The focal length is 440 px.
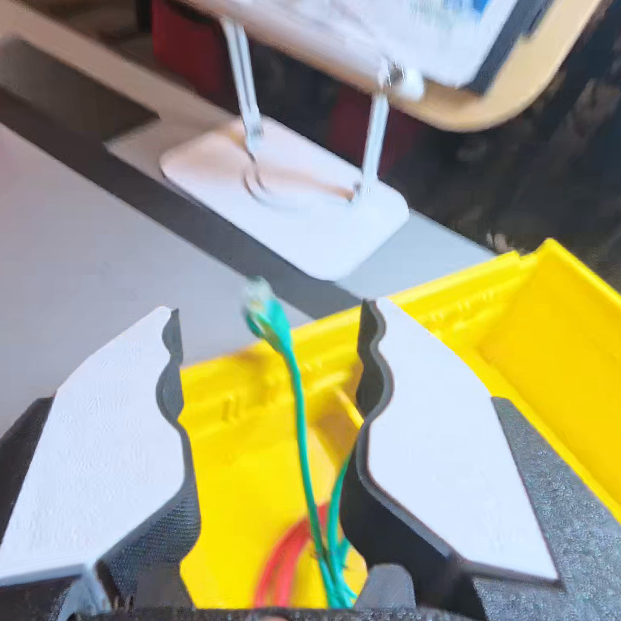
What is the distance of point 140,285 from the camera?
34.8 centimetres

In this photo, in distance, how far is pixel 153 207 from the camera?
410mm

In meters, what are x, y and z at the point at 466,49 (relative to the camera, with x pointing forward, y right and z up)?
(0.279, 0.090, 0.153)

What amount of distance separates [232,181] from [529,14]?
275mm

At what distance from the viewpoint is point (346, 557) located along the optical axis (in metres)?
0.24

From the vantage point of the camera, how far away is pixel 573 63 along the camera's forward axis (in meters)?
1.03

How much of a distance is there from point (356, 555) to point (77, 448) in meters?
0.22

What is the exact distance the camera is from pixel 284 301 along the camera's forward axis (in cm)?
37.0

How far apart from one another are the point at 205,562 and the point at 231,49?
0.40 m

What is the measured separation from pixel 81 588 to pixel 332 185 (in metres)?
0.46

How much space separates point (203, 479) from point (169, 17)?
2181mm

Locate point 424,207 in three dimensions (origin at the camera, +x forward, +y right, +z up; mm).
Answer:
(1778, 432, 391)

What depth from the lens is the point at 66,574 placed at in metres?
0.06

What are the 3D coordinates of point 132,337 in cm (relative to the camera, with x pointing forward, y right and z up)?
(10.6, -4.4, -0.7)

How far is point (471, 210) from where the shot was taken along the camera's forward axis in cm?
182.4

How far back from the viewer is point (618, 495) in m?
0.31

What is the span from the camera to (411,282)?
41.6 centimetres
